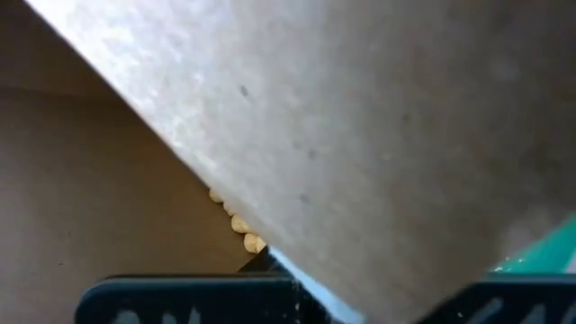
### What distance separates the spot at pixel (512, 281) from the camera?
Close to 35 mm.

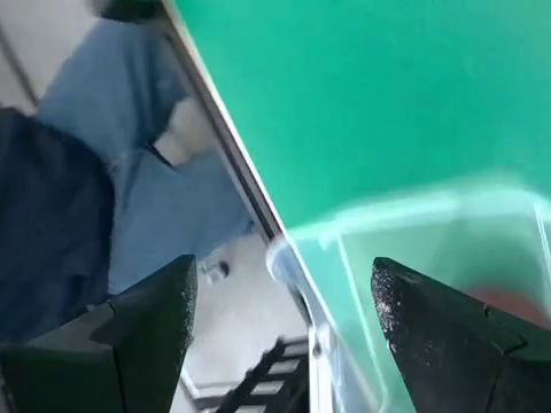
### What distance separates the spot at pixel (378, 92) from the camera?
Close to 239 mm.

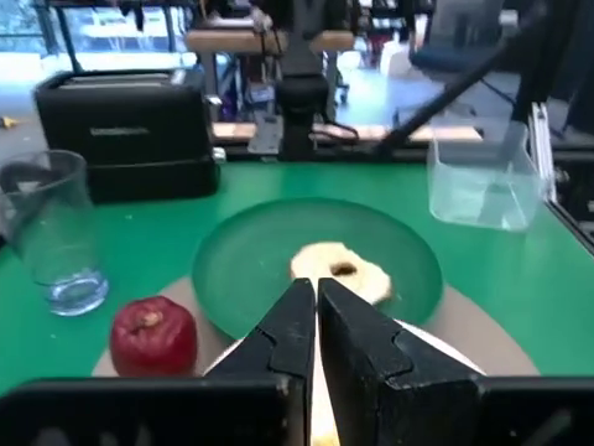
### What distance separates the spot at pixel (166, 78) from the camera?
Close to 548 mm.

